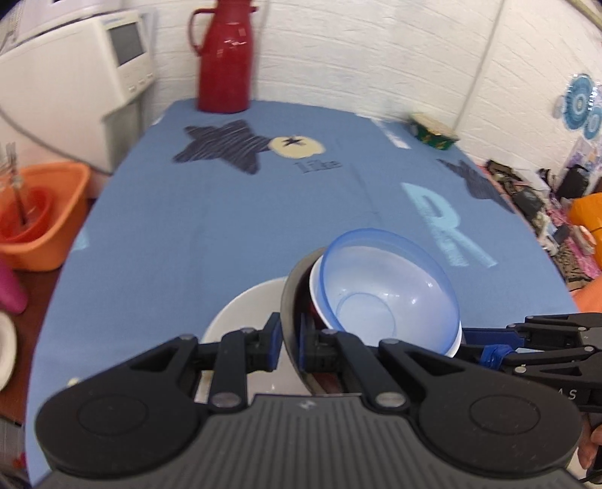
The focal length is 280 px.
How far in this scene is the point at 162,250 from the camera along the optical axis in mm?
292

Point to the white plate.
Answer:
(245,312)

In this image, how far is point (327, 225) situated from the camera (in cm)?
37.7

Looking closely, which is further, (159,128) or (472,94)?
(472,94)

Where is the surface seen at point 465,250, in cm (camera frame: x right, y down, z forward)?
(25.1, 0.1, 40.8)

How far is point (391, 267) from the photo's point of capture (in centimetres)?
18.7

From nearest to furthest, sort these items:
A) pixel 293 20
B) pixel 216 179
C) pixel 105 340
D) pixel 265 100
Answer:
pixel 105 340 → pixel 216 179 → pixel 293 20 → pixel 265 100

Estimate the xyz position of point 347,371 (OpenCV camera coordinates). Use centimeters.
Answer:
(1.1, 3.7, 8.0)

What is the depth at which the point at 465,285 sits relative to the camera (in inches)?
13.93

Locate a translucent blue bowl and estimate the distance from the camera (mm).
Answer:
(388, 286), 186 mm

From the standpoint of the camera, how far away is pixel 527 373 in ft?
0.341

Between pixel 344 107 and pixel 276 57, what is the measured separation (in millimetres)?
252

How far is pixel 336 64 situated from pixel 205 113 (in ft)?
1.239

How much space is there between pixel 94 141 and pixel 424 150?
2.681 feet

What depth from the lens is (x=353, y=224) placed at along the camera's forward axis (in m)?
0.389

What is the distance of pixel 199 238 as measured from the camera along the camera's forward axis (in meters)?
0.316

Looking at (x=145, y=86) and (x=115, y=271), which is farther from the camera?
(x=145, y=86)

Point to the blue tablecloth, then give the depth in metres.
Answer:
[226,218], 0.348 metres

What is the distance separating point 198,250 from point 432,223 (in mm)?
359

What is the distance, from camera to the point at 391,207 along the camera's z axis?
0.442 m
